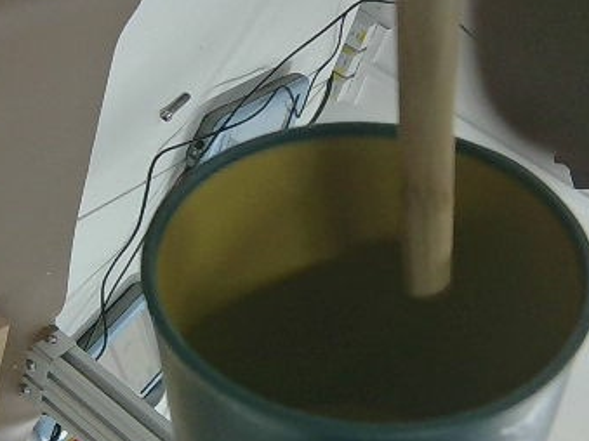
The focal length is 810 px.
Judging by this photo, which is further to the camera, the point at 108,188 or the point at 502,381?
the point at 108,188

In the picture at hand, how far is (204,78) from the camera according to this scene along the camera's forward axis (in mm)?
878

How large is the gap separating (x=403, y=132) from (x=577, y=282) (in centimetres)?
4.2

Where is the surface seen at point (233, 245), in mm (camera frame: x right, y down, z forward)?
(-13, 5, 175)

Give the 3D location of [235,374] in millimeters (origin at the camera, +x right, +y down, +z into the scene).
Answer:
(-14, 36, 190)

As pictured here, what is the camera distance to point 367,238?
7.25 inches

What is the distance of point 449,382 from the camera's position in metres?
0.19

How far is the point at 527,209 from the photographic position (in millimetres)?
162

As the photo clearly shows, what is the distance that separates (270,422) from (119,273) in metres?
0.90

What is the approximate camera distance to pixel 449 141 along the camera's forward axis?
0.14m

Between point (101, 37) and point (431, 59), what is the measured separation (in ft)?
1.31

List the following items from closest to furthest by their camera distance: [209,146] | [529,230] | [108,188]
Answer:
[529,230] < [108,188] < [209,146]

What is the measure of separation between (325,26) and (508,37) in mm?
1027

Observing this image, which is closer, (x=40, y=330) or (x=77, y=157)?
(x=77, y=157)

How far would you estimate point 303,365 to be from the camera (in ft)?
0.66

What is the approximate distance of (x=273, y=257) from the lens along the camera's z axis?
18.3 centimetres

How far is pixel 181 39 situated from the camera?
78.8 centimetres

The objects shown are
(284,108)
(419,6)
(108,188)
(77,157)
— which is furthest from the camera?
(284,108)

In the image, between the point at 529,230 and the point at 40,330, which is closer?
the point at 529,230

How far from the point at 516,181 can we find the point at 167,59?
2.178 feet

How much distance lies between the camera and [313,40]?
3.570 ft

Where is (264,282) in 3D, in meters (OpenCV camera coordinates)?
(-0.007, 0.014, 0.185)

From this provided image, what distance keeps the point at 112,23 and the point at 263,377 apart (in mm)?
348
